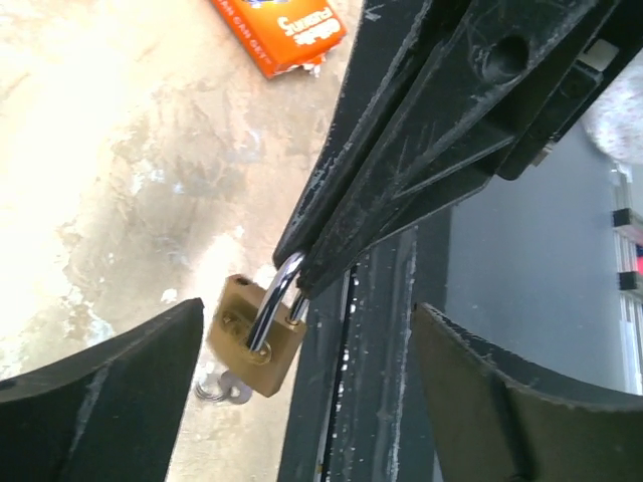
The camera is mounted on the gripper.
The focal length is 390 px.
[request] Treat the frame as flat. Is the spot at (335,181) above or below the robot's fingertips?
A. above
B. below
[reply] A
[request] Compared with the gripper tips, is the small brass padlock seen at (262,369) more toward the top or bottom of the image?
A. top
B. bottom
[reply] B
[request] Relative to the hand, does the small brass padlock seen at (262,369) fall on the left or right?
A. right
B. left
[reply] B
